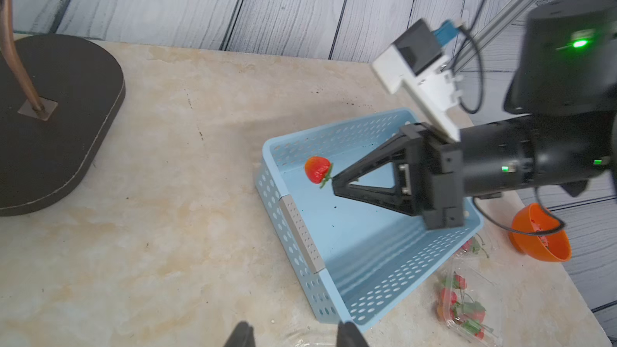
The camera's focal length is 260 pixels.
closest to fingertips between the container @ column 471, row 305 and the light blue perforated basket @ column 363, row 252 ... The light blue perforated basket.
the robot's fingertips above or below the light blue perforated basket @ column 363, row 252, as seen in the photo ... Below.
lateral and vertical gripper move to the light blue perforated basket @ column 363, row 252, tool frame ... Right: 11.2 cm, then down: 16.9 cm.
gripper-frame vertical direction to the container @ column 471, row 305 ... Down.
